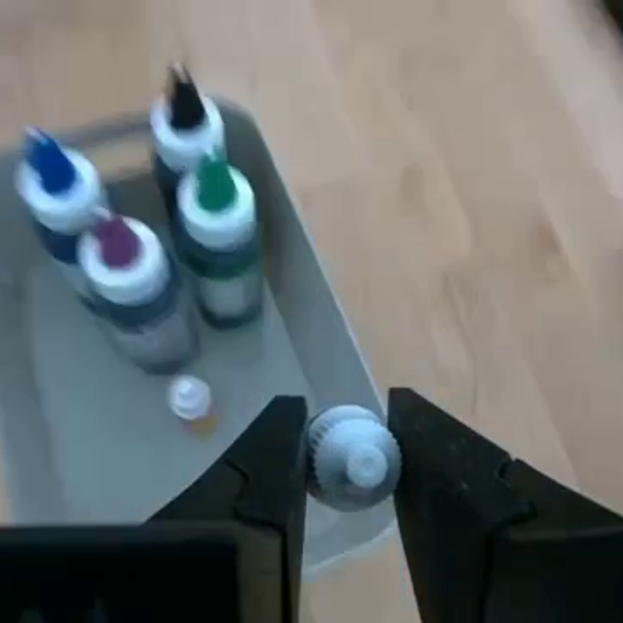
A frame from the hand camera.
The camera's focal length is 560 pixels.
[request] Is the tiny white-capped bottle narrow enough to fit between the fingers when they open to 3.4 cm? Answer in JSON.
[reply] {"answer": true}
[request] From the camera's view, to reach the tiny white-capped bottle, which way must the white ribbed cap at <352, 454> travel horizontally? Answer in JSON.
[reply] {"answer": "left"}
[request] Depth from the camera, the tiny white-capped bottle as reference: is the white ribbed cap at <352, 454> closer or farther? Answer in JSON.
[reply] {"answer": "closer"}
